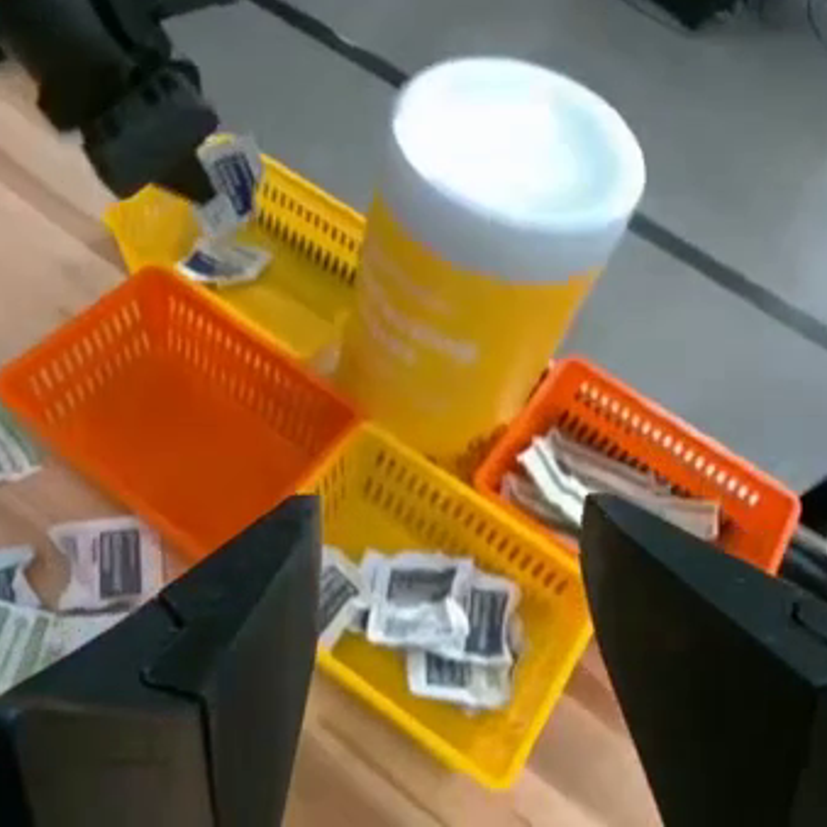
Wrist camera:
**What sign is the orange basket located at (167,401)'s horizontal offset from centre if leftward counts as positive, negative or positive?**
positive

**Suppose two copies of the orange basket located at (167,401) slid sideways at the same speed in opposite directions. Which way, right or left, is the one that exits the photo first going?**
left

